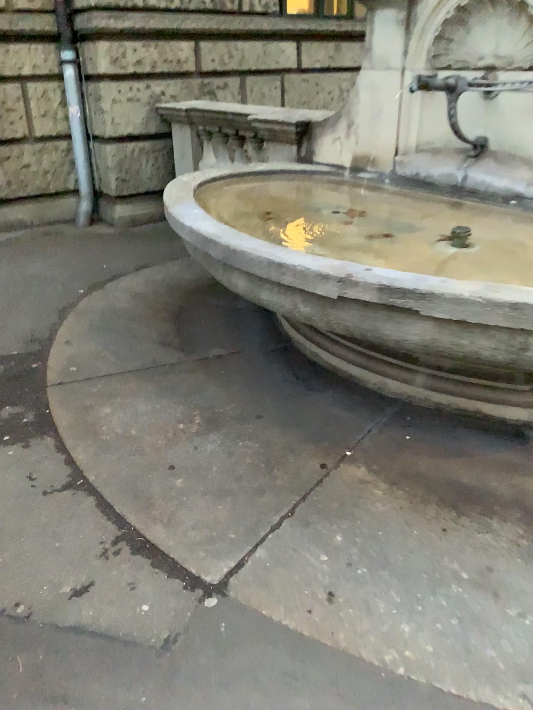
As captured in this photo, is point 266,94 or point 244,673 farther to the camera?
point 266,94

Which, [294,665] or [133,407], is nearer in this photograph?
[294,665]

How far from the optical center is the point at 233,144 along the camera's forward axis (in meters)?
4.74

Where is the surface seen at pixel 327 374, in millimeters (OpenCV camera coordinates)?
(308, 135, 2912)

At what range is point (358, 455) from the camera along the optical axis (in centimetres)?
234

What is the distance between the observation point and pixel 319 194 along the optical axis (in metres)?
3.94

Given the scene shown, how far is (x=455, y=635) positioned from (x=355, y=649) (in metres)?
0.28

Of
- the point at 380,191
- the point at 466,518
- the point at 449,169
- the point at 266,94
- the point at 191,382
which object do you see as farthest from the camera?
the point at 266,94

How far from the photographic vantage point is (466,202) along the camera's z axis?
3.03m

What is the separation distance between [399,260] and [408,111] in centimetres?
81

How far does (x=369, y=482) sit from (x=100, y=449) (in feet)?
3.56

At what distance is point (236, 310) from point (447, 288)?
201 cm

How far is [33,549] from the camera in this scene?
1.91 meters

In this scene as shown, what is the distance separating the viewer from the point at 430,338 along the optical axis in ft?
6.22

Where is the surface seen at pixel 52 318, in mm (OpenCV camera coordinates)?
(-1309, -174, 3625)

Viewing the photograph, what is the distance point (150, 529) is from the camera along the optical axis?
6.50 feet

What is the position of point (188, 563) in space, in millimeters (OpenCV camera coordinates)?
(-241, 679, 1852)

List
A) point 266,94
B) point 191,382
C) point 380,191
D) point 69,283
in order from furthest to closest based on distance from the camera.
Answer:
point 266,94 → point 69,283 → point 380,191 → point 191,382

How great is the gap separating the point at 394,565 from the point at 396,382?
3.35ft

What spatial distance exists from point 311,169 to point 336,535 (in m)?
2.40

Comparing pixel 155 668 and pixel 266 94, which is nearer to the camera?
pixel 155 668

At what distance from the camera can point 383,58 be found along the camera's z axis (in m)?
3.23

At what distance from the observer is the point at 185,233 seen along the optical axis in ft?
8.27
